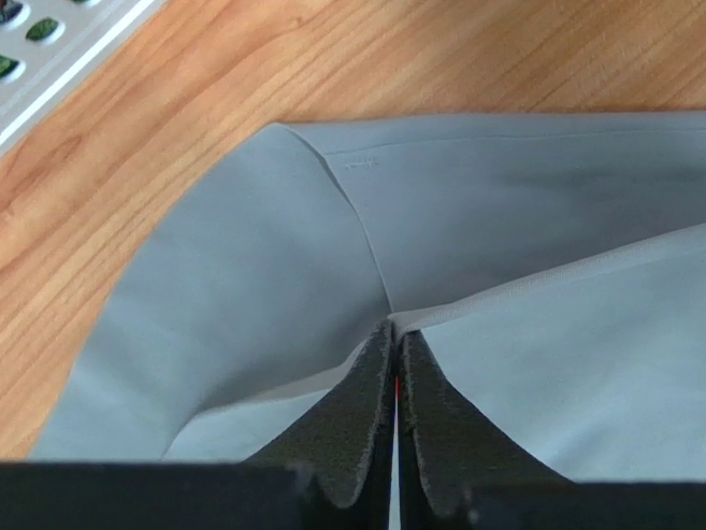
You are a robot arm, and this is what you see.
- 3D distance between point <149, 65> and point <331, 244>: 6.3 cm.
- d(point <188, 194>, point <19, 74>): 4.6 cm.
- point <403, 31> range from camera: 17.3 cm.
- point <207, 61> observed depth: 17.6 cm.
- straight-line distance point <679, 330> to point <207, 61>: 13.8 cm.
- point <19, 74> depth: 15.8 cm.
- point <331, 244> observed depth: 17.9 cm.
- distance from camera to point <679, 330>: 17.4 cm.
